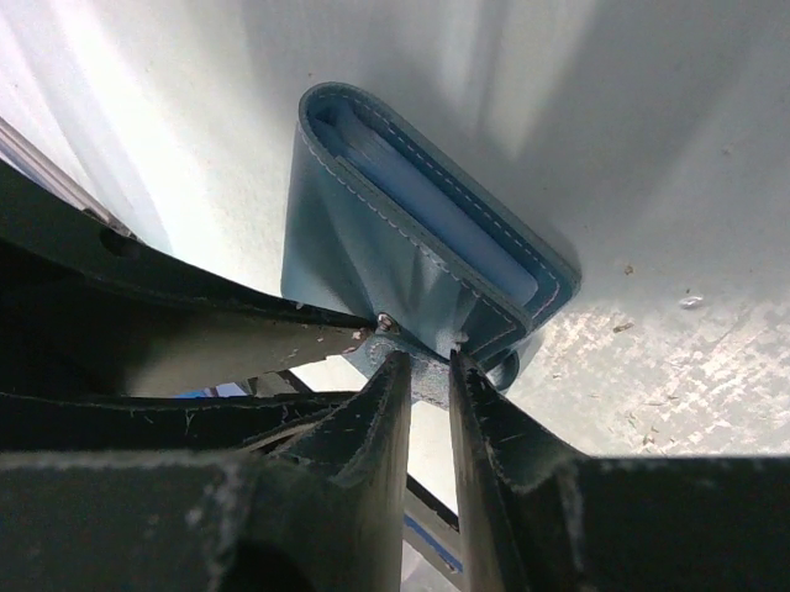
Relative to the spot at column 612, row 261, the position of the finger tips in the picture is lower.
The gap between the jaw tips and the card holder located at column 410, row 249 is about 4 cm.
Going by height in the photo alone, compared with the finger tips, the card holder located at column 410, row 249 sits higher.
